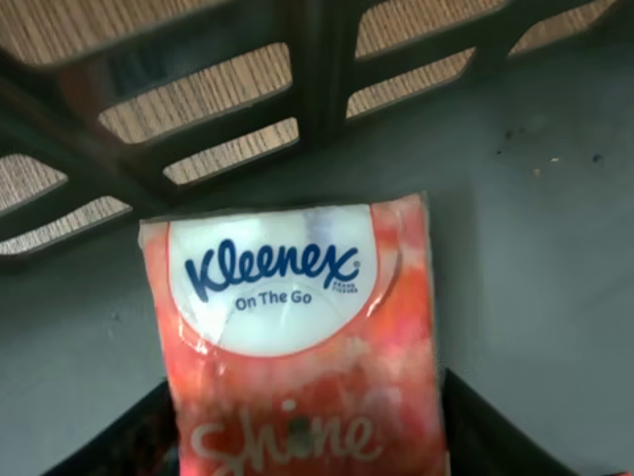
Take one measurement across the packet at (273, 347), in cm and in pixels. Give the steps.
True span ≈ 4.6 cm
Opposite edges: (163, 357), (430, 334)
Span in the image = √((430 − 163)² + (357 − 334)²) = 268 px
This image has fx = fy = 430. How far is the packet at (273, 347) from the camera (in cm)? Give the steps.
Depth = focal length × true span ÷ span in the image = 430 × 4.6 ÷ 268 = 7.4 cm
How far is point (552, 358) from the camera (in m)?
0.108
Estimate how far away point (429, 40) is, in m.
0.070
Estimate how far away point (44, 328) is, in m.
0.103
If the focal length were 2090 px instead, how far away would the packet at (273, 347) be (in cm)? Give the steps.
Depth = focal length × true span ÷ span in the image = 2090 × 4.6 ÷ 268 = 35.9 cm
